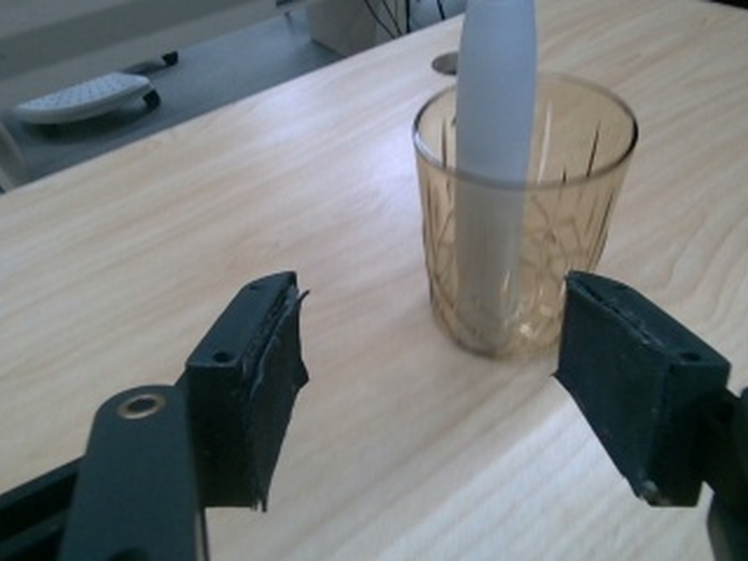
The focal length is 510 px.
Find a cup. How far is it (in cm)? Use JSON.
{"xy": [496, 302], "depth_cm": 21.2}
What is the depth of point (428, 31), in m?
0.495
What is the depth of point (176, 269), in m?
0.294
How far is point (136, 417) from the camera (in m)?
0.065
